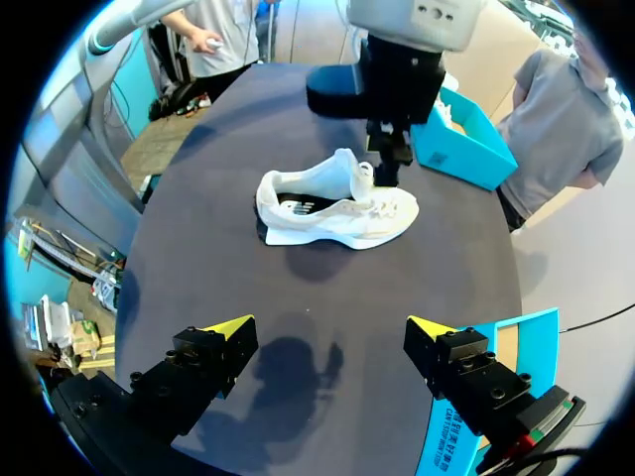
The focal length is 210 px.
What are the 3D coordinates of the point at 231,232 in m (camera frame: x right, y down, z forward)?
(-0.179, -0.020, 0.345)

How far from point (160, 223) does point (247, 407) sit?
38.4cm

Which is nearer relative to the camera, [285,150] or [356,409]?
[356,409]

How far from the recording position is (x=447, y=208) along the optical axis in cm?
44.9

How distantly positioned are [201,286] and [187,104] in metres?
2.39

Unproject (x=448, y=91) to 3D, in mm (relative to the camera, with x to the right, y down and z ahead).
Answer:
(438, -569, 533)

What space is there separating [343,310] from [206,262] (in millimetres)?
249

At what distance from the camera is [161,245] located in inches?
12.16

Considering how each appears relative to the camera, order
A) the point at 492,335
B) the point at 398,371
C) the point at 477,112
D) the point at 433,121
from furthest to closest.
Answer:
the point at 477,112 → the point at 433,121 → the point at 398,371 → the point at 492,335

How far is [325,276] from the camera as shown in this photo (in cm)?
34.3

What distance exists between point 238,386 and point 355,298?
0.804ft

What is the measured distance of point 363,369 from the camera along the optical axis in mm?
291

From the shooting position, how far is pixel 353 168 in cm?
27.7

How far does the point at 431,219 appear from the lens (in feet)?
1.40

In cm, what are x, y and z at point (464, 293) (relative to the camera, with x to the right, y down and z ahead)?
(28.3, 10.4, 37.1)

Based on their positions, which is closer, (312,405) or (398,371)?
(312,405)

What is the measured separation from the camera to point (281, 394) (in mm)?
257

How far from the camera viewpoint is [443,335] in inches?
3.02

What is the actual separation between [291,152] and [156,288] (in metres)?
0.40

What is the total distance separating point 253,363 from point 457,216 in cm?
53.1

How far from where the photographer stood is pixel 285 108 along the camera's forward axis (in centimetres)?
50.7

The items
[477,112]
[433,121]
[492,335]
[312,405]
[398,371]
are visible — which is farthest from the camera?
[477,112]

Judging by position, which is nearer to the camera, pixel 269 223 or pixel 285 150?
pixel 269 223
